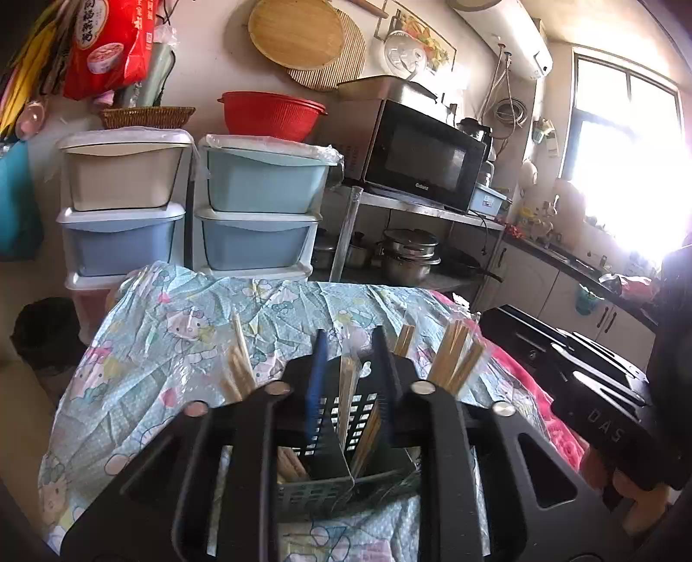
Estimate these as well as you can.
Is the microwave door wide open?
No, it's closed.
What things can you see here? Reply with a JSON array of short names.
["microwave", "red colander", "stacked plastic drawers", "patterned tablecloth", "slotted basket", "wooden sticks", "round wooden board", "metal pots", "window", "black gripper"]
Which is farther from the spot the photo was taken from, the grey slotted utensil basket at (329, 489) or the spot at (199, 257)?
spot at (199, 257)
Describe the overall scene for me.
This is a home kitchen with a cloth-covered table in the foreground, where black gripper jaws are positioned around a dark slotted basket of wooden sticks. Behind the table are stacked storage drawers, a microwave on a metal shelf and some pots. Bright light comes through a window on the right, above a long counter.
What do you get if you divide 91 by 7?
Dividing 91 by 7 gives 13.
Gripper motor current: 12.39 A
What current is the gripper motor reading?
12.39 A
